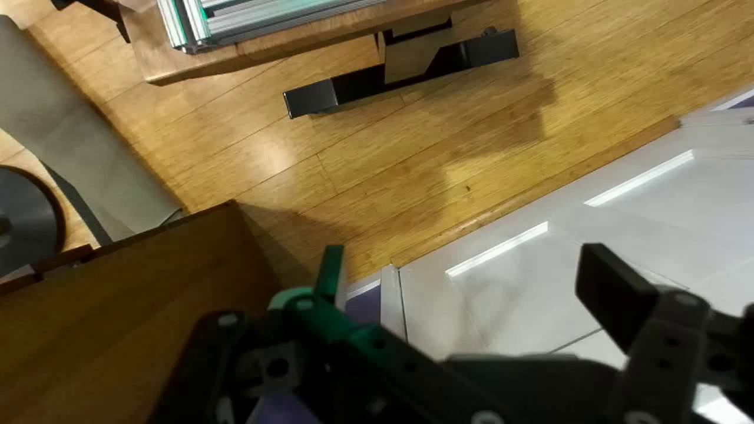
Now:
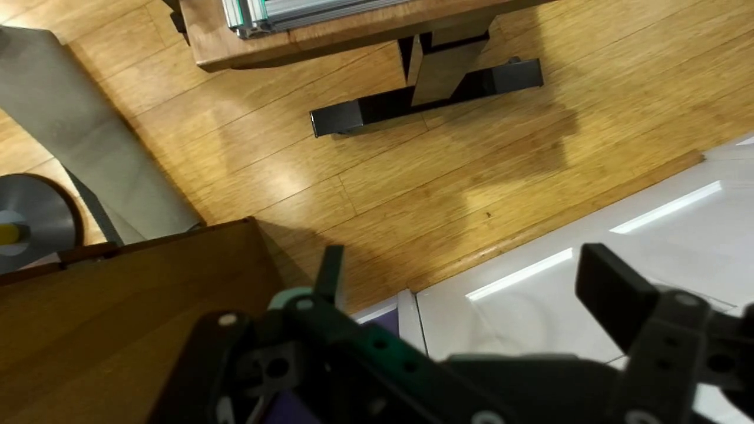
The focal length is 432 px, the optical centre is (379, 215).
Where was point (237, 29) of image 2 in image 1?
[182, 47]
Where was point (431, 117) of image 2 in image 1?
[408, 92]
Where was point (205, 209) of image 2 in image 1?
[186, 194]
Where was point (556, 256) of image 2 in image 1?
[533, 230]
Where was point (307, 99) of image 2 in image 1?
[281, 77]
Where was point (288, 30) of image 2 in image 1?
[236, 43]
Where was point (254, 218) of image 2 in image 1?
[236, 201]
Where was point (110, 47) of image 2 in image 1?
[72, 30]
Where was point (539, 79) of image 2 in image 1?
[514, 51]
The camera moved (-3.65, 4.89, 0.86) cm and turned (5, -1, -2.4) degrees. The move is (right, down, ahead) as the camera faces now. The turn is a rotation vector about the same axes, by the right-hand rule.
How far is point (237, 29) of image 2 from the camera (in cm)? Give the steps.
In image 1: (182, 47)
Lens distortion: small
Without the rotation = (182, 47) rotated by (-5, 1, 2.4) degrees = (203, 83)
Shift in y = 83 - 29 = 54 px
Pixels from centre = 83 - 215 = -132 px
Depth = (focal length × move down - pixels from centre × move ahead) / shift = (432 × 4.89 - (-132) × 0.86) / 54 = (2112.48 - (-113.52)) / 54 = 2226 / 54 = 41.2 cm
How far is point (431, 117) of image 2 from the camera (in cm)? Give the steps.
In image 1: (408, 92)
Lens distortion: small
Without the rotation = (408, 92) rotated by (-5, 1, 2.4) degrees = (419, 133)
Shift in y = 133 - 117 = 16 px
Pixels from centre = 133 - 215 = -82 px
Depth = (focal length × move down - pixels from centre × move ahead) / shift = (432 × 4.89 - (-82) × 0.86) / 16 = (2112.48 - (-70.52)) / 16 = 2183 / 16 = 136.4 cm
